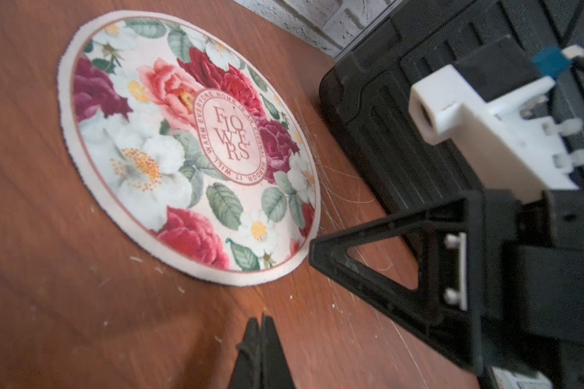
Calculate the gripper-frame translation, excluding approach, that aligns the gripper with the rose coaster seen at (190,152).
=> Left 40 millimetres; up 48 millimetres.
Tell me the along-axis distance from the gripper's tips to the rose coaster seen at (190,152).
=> Approximately 62 millimetres.
